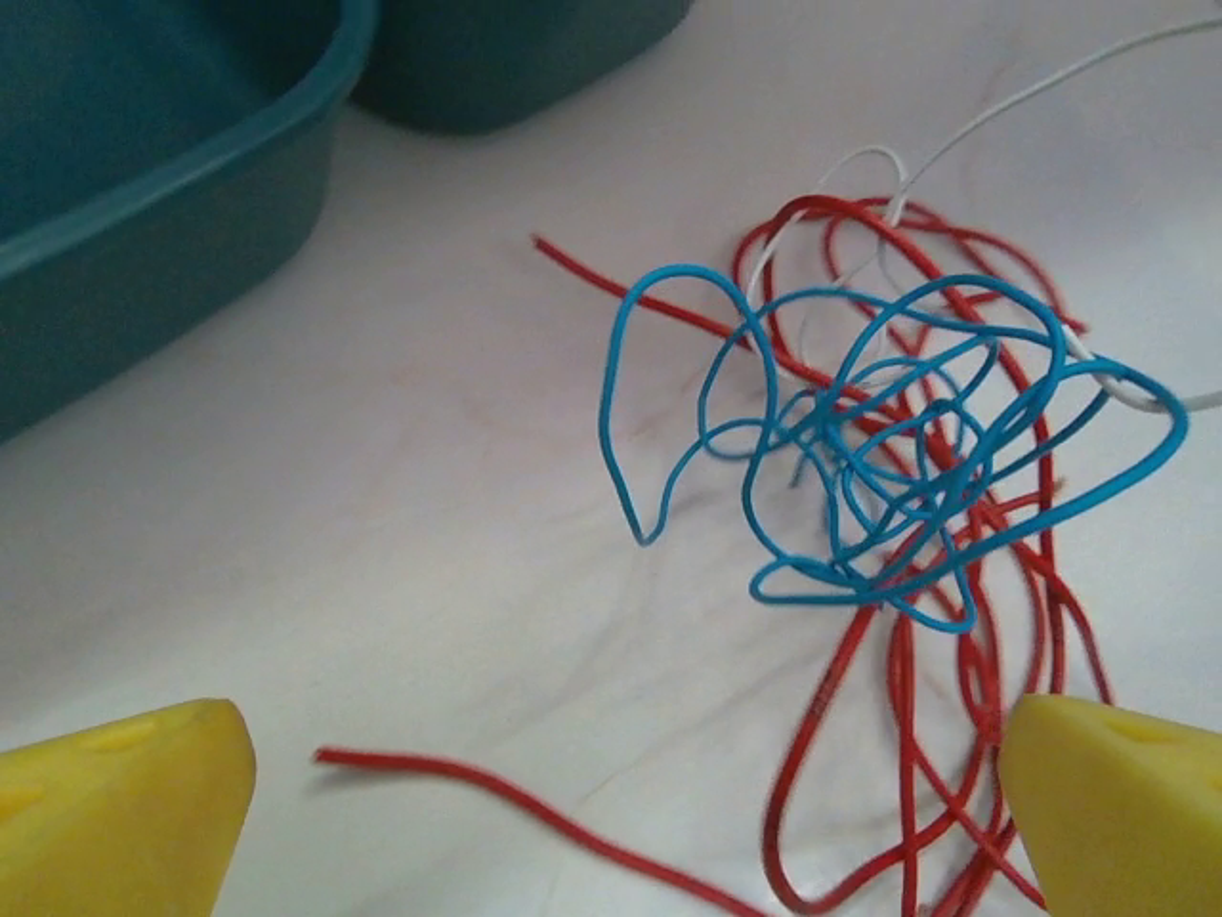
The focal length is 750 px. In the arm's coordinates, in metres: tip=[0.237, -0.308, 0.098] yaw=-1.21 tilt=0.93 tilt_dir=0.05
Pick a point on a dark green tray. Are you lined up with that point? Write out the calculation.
Dark green tray: at (455, 65)
Where the gripper would land if it went straight down: (489, 761)
Gap right in the image ≈ -0.026 m
Gap up in the image ≈ 0.156 m
Image right, in the arm's axes = (cos(yaw), sin(yaw)) = (cos(-1.21), sin(-1.21)) = (0.353, -0.936)
Image up, in the arm's axes = (-sin(yaw), cos(yaw)) = (0.936, 0.353)
Move = gap right · image right + gap up · image up = -0.026 · (0.353, -0.936) + 0.156 · (0.936, 0.353) = (0.137, 0.079) m
Goal = tip + move = (0.237, -0.308) + (0.137, 0.079) = (0.374, -0.229) m
Length of the move = √(0.137² + 0.079²) = 0.158 m
Lined up (within 0.02 m)? 0.158 ≥ 0.02, so no
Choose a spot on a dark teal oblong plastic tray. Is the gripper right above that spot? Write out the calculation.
Dark teal oblong plastic tray: at (167, 125)
Where the gripper would land if it went straight down: (489, 761)
Gap right in the image ≈ -0.090 m
Gap up in the image ≈ 0.144 m
Image right, in the arm's axes = (cos(yaw), sin(yaw)) = (cos(-1.21), sin(-1.21)) = (0.353, -0.936)
Image up, in the arm's axes = (-sin(yaw), cos(yaw)) = (0.936, 0.353)
Move = gap right · image right + gap up · image up = -0.090 · (0.353, -0.936) + 0.144 · (0.936, 0.353) = (0.103, 0.135) m
Goal = tip + move = (0.237, -0.308) + (0.103, 0.135) = (0.340, -0.173) m
Length of the move = √(0.103² + 0.135²) = 0.170 m
Lined up (within 0.02 m)? 0.170 ≥ 0.02, so no
